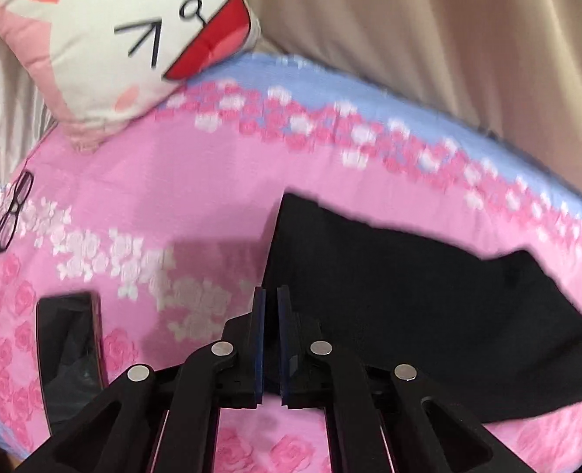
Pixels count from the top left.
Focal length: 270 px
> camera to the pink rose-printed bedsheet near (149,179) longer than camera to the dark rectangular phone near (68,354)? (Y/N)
Y.
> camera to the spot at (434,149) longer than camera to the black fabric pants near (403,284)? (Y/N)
Y.
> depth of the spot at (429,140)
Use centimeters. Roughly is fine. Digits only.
38
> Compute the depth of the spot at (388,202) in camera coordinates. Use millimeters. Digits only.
300
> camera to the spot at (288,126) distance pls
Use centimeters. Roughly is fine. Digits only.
34
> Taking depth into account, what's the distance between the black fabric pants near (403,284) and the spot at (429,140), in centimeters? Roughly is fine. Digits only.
28
